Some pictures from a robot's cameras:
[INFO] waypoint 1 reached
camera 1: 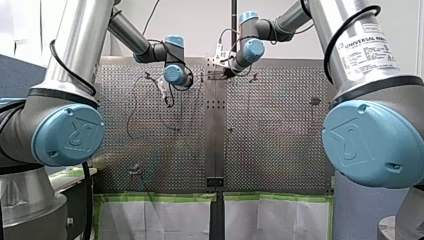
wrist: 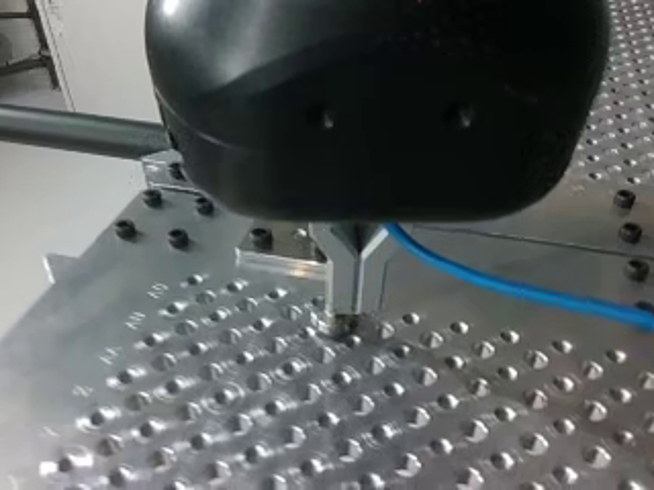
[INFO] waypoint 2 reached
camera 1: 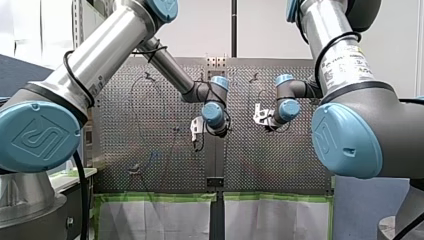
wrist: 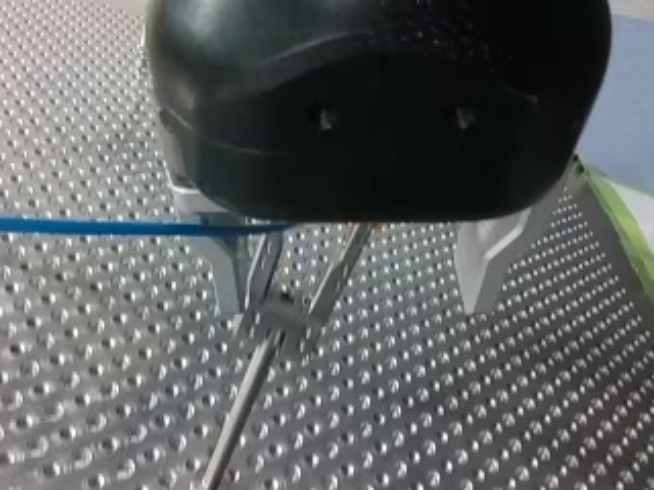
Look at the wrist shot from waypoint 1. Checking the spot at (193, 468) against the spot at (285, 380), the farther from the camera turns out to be the spot at (285, 380).
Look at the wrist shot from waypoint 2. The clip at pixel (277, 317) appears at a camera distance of 8.5 inches.
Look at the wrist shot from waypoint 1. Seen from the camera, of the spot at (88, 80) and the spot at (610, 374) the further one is the spot at (88, 80).
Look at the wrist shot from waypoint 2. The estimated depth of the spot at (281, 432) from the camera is 13.1 inches.
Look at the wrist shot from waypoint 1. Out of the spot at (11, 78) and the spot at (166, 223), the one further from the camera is the spot at (11, 78).
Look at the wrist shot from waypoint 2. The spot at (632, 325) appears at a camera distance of 22.3 inches.
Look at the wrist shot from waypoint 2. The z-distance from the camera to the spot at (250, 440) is 12.6 inches.
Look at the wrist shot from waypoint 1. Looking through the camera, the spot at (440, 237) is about 12.2 inches away.
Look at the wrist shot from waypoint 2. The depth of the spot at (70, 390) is 12.0 inches.
